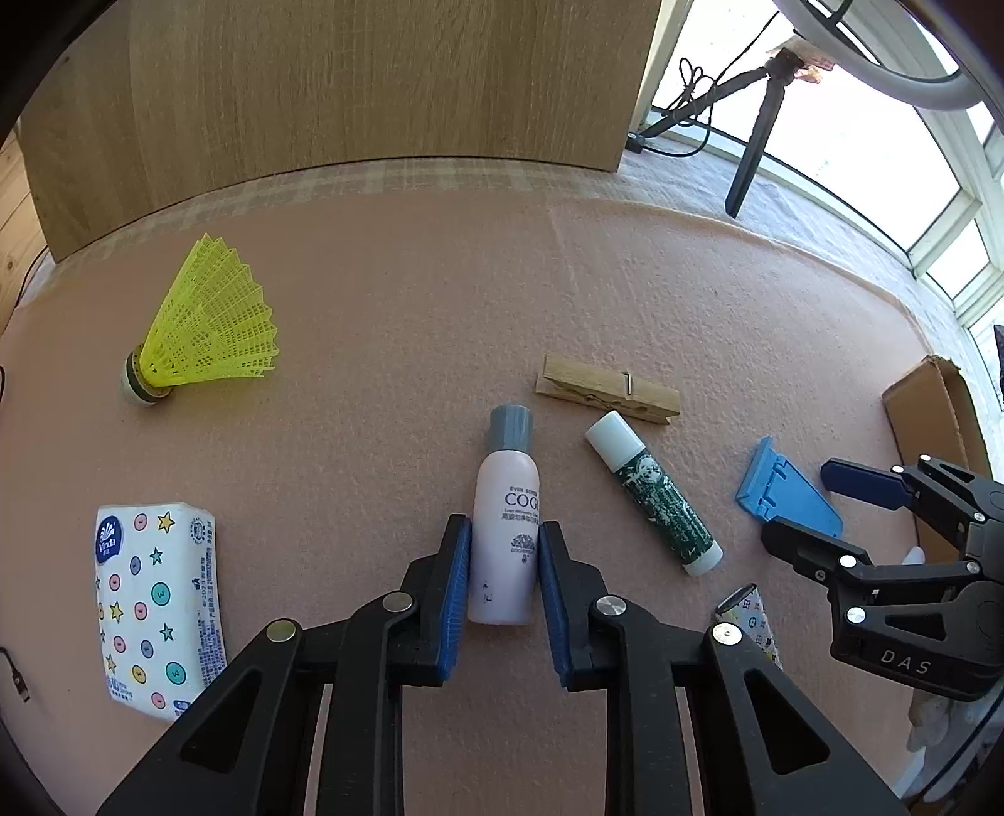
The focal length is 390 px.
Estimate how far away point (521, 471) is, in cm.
12.1
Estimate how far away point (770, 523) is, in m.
0.135
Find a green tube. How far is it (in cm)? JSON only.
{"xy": [652, 494], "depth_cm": 12.8}
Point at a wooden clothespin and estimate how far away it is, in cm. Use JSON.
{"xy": [606, 390], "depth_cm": 14.4}
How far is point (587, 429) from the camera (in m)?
0.149
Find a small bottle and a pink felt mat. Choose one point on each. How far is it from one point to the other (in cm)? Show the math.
Small bottle: at (504, 534), depth ≈ 11.1 cm
Pink felt mat: at (406, 282), depth ≈ 16.7 cm
Offset across the image ≈ 10.9 cm
Depth offset = 16.7 - 11.1 = 5.6 cm
Total distance = sqrt(offset across the image^2 + depth offset^2) = sqrt(10.9^2 + 5.6^2) = 12.3 cm
